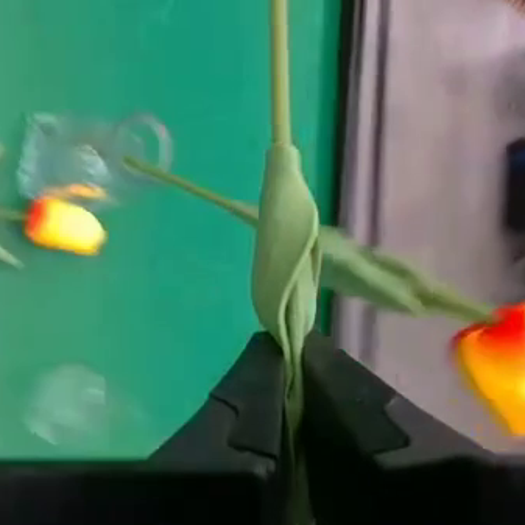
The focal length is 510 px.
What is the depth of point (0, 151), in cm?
31.5
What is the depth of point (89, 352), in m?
0.365
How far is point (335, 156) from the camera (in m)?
0.517
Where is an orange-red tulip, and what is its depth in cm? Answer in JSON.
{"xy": [63, 225], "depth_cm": 31.6}
